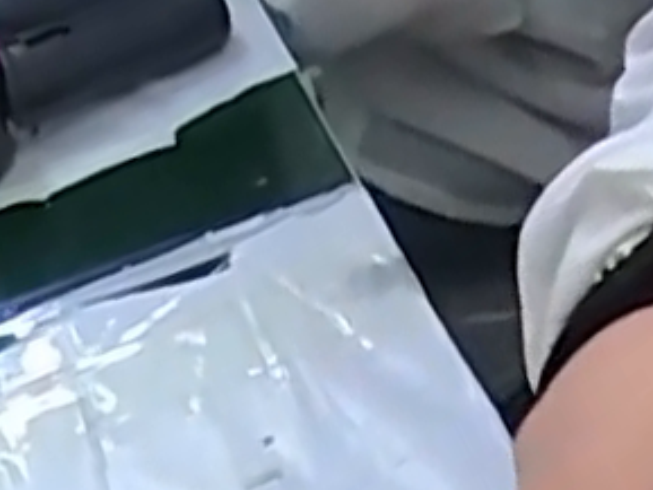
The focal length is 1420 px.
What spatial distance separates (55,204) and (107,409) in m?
0.12

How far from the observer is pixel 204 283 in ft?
1.61

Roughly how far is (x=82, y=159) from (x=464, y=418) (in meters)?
0.20

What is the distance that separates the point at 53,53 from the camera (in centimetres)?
55.1

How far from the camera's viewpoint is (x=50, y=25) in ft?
1.83

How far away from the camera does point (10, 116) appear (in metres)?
0.55

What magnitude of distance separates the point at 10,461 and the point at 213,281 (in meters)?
0.09

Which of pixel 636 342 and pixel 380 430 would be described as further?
pixel 380 430

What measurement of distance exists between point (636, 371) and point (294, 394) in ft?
0.57

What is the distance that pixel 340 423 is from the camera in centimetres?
44.0

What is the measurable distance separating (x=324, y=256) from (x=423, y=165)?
0.29 metres

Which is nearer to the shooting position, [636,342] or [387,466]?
[636,342]

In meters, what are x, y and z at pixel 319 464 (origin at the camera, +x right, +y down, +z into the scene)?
(-0.002, 0.066, 0.428)

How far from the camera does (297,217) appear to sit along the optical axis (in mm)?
507

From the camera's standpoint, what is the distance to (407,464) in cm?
42.5

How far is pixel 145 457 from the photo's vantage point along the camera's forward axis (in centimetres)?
43.4

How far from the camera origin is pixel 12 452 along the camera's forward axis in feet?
1.47

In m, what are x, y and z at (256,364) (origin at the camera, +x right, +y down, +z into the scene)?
(-0.023, 0.039, 0.460)

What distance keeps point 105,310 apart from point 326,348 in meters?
0.08

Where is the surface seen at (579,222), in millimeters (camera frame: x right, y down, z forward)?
(63, -6, 357)
